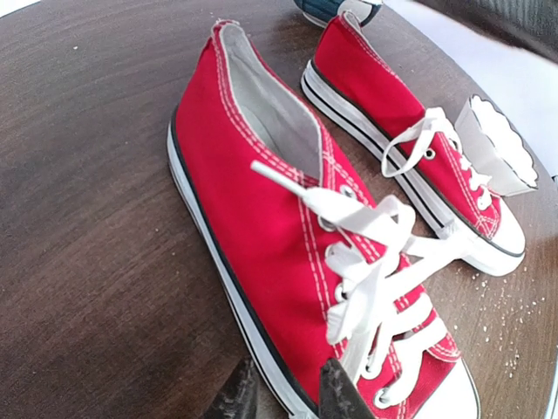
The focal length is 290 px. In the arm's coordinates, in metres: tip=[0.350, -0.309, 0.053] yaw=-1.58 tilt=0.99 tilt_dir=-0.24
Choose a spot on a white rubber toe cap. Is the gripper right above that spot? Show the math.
White rubber toe cap: pixel (454, 401)
Where the gripper would land: (273, 370)
Gap right in the image ≈ 0.086 m
Gap up in the image ≈ -0.023 m
Image right, in the arm's axes = (cos(yaw), sin(yaw)) = (cos(-1.58), sin(-1.58)) = (-0.009, -1.000)
Image up, in the arm's axes = (-sin(yaw), cos(yaw)) = (1.000, -0.009)
Move = gap right × image right + gap up × image up = 0.086 × (-0.009, -1.000) + (-0.023) × (1.000, -0.009) = (-0.024, -0.086) m
New position = tip + move = (0.350, -0.309) + (-0.024, -0.086) = (0.326, -0.395) m
Distance to move = √((-0.024)² + (-0.086)²) = 0.089 m
Lined up (within 0.02 m)? 0.089 ≥ 0.02, so no
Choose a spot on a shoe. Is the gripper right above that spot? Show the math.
Shoe: pixel (347, 80)
Where the gripper would land: (273, 370)
Gap right in the image ≈ 0.044 m
Gap up in the image ≈ 0.187 m
Image right, in the arm's axes = (cos(yaw), sin(yaw)) = (cos(-1.58), sin(-1.58)) = (-0.009, -1.000)
Image up, in the arm's axes = (-sin(yaw), cos(yaw)) = (1.000, -0.009)
Move = gap right × image right + gap up × image up = 0.044 × (-0.009, -1.000) + 0.187 × (1.000, -0.009) = (0.187, -0.046) m
New position = tip + move = (0.350, -0.309) + (0.187, -0.046) = (0.537, -0.355) m
Distance to move = √(0.187² + (-0.046)²) = 0.193 m
Lined up (within 0.02 m)? 0.193 ≥ 0.02, so no
